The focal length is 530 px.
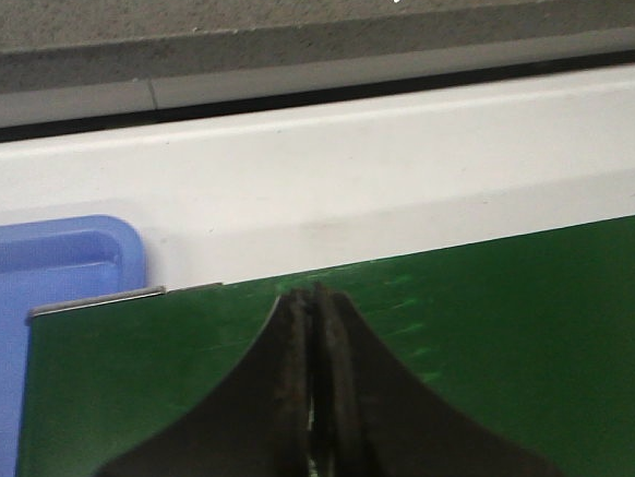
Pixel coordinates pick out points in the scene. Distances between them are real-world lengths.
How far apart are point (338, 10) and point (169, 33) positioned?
128mm

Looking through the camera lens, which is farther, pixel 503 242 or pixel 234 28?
pixel 234 28

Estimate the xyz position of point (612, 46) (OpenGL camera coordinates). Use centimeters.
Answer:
(27.7, 18.1, -50.1)

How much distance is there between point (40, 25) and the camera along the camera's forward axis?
379mm

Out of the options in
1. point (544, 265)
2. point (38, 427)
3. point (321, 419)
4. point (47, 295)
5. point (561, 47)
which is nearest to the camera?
point (321, 419)

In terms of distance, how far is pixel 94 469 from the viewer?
27.2cm

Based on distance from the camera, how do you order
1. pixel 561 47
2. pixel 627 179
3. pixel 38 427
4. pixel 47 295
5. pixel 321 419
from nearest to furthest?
pixel 321 419, pixel 38 427, pixel 47 295, pixel 627 179, pixel 561 47

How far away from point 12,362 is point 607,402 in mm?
360

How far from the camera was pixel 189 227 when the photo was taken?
411 mm

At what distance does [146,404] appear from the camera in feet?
0.942

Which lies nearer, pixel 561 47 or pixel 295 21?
pixel 295 21

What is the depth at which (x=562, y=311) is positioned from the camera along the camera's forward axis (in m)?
0.321

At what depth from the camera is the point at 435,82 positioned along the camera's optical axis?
1.627 ft

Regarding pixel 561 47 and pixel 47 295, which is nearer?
pixel 47 295

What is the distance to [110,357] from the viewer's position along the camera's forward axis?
29.7 centimetres

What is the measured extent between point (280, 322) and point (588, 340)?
0.270 meters

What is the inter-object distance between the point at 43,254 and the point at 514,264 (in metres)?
0.317

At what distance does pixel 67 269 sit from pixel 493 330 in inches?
11.50

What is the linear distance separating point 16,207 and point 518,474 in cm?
43.7

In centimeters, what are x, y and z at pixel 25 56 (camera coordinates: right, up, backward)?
(-20.7, 12.9, -37.2)

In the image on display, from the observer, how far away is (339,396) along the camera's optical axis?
0.076 m

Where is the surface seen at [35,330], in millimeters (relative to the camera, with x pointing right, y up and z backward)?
(-157, -51, -302)

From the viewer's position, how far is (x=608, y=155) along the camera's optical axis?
460 millimetres
